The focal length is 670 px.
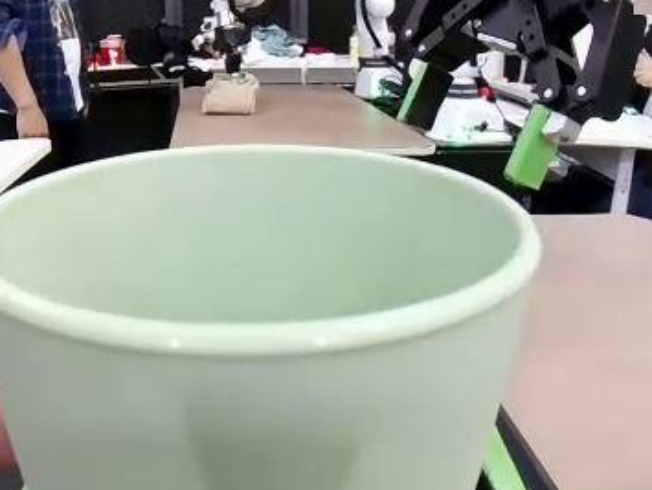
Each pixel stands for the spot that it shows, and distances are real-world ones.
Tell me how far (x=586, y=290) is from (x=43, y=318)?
0.473 m

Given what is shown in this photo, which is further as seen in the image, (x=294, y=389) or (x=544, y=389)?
(x=544, y=389)

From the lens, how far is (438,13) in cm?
38.4

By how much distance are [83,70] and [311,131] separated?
2.767 ft

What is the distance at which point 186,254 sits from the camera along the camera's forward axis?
0.424ft

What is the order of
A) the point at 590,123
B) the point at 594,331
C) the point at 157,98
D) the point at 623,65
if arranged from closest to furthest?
the point at 623,65
the point at 594,331
the point at 590,123
the point at 157,98

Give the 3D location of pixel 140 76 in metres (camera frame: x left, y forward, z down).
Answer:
(1.069, 3.695, -0.994)

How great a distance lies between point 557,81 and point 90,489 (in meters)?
0.279

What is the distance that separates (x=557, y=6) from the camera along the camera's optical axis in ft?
0.995

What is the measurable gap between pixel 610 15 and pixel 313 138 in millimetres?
1247

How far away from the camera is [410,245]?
0.125m

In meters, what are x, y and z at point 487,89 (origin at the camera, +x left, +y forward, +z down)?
(-0.413, 1.627, -0.395)

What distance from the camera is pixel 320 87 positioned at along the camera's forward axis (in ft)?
7.745

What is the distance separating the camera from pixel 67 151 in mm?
1892

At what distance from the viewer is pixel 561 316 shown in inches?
17.15

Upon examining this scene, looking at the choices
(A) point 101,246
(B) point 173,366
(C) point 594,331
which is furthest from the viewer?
(C) point 594,331

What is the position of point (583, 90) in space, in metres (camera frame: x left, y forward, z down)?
(-0.117, 0.282, -0.070)

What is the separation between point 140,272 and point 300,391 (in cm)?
7.0

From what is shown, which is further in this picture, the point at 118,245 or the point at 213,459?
the point at 118,245

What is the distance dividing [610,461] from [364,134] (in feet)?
4.410

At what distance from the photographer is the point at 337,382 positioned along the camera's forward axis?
6.3 centimetres

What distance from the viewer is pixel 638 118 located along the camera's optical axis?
200.8 cm

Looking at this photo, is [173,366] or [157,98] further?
[157,98]
